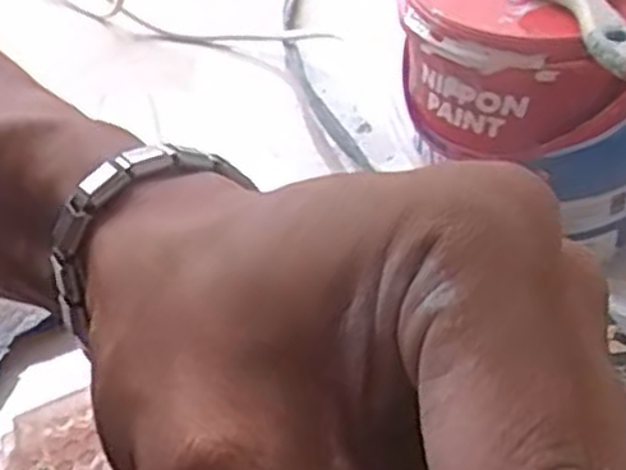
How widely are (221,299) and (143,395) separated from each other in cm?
1.9

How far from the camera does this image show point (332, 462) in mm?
128

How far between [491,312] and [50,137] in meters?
0.134

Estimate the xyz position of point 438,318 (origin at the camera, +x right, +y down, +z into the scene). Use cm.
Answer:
(1.7, 1.1, 11.5)

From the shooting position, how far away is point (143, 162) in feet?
0.605

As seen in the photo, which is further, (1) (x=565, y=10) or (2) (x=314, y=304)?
(1) (x=565, y=10)

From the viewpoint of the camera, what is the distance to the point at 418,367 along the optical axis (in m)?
0.116

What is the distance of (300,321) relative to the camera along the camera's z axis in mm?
131

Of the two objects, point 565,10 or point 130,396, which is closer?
point 130,396

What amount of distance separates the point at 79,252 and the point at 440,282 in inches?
3.63

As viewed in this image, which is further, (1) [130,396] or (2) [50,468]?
(2) [50,468]

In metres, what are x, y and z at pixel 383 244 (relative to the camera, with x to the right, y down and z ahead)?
(0.010, 0.001, 0.126)

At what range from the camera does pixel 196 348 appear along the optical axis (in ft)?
0.452

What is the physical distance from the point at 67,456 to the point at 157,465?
323mm

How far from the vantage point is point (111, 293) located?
161 mm

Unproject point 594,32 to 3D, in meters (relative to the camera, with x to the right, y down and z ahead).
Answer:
(0.148, -0.107, 0.446)

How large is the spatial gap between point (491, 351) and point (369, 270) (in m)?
0.023

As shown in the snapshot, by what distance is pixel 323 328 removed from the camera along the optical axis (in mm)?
129

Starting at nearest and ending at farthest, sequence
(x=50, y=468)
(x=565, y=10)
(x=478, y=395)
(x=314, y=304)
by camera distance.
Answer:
(x=478, y=395)
(x=314, y=304)
(x=50, y=468)
(x=565, y=10)

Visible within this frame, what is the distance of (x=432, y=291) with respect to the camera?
118 mm

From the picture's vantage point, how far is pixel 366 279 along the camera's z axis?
0.417ft

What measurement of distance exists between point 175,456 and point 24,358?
49.6 cm

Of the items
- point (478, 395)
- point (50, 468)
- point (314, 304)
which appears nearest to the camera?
point (478, 395)
